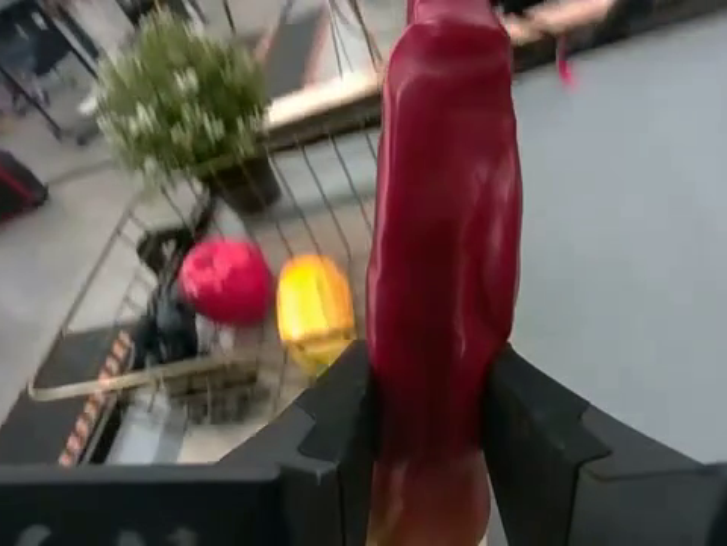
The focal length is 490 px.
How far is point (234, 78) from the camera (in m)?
0.478
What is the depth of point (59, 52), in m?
3.566
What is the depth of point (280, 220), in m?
0.557
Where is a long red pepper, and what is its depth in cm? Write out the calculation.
Location: (443, 272)
Edge pixels: (368, 268), (516, 277)
Apparent size = √((516 − 368)² + (277 − 268)²) = 148 px
Physical size ≈ 2.8 cm
Depth = focal length × physical size ÷ apparent size = 490 × 2.8 ÷ 148 = 9.3 cm
